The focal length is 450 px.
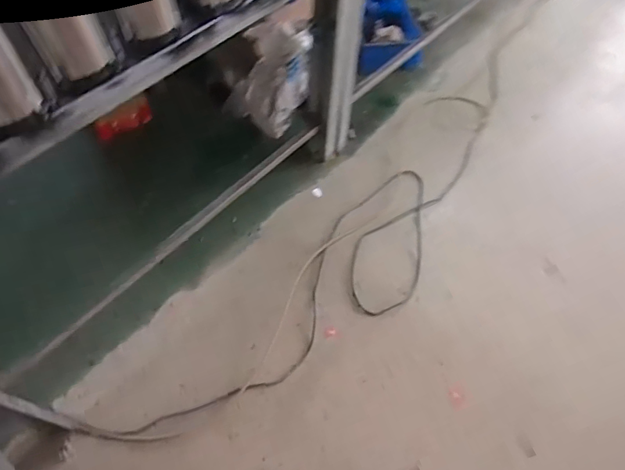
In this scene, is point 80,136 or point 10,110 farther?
point 80,136

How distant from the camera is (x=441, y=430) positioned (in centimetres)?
123.9

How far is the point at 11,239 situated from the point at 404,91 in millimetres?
1572

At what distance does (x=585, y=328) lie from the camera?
1.419 meters

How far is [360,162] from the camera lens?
67.30 inches

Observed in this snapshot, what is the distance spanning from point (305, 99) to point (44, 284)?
1073 millimetres

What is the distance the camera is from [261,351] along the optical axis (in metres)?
1.354

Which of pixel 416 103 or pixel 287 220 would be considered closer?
pixel 287 220

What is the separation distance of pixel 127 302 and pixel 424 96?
1445 millimetres

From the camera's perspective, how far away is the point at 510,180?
1777 millimetres

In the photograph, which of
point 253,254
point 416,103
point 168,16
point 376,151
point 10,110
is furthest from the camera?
point 416,103

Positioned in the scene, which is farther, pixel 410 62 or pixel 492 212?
pixel 410 62

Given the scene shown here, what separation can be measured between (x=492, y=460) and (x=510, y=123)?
1313 millimetres

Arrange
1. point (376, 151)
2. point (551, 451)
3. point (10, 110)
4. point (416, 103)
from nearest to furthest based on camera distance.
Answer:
1. point (10, 110)
2. point (551, 451)
3. point (376, 151)
4. point (416, 103)

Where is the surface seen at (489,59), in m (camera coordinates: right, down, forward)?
(0.820, -0.812, 2.080)

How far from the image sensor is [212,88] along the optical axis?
1.913 metres

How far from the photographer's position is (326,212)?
5.154 ft

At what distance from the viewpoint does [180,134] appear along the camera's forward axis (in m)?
1.804

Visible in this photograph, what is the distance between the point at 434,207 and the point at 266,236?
61.8cm

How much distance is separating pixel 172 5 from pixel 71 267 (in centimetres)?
109.7

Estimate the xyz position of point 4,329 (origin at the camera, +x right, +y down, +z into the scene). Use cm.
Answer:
(-96.1, 29.4, 139.9)

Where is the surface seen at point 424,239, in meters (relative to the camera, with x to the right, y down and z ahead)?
(0.379, 0.017, 1.520)

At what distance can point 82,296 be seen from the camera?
1578mm
